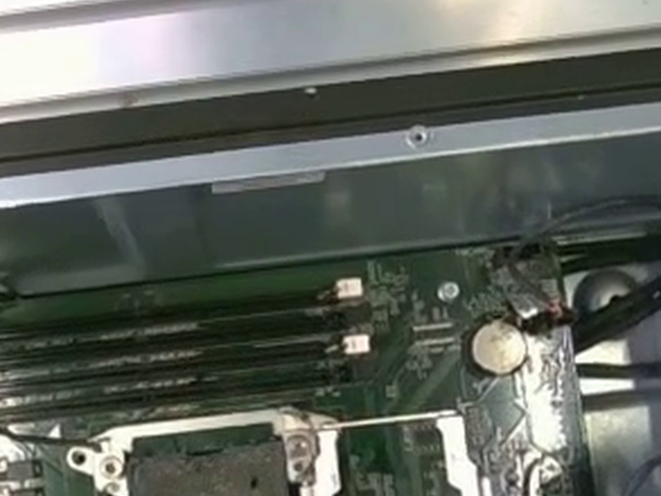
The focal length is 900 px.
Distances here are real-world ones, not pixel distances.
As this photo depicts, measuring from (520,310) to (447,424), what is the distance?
0.170 feet

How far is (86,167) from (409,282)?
0.178m

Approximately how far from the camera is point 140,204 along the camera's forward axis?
0.237 metres

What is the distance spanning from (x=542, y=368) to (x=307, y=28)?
168mm

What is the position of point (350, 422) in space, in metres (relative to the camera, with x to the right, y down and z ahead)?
(0.008, 0.065, 0.334)

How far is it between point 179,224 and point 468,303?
0.434 feet

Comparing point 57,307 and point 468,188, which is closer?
point 468,188

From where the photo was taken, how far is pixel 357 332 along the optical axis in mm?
331

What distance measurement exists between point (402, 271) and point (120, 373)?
11.4 cm

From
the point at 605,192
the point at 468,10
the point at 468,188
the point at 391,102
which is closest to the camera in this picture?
the point at 391,102

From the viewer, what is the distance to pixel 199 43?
38.2 cm

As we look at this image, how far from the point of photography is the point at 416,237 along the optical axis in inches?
13.25

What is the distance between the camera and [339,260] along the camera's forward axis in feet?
1.131

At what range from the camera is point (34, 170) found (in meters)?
0.192

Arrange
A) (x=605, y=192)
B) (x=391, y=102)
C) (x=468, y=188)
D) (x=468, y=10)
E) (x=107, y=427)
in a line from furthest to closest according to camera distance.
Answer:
(x=468, y=10), (x=107, y=427), (x=605, y=192), (x=468, y=188), (x=391, y=102)

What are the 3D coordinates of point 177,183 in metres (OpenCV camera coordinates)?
(-0.033, -0.014, 0.195)

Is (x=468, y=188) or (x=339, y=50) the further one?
(x=339, y=50)

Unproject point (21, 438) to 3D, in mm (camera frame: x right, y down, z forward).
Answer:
(-114, 70, 316)

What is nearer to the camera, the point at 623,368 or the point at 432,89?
the point at 432,89

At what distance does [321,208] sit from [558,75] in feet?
0.280

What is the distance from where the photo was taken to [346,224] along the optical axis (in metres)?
0.298

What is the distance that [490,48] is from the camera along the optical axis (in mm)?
389

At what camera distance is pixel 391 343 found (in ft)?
1.125
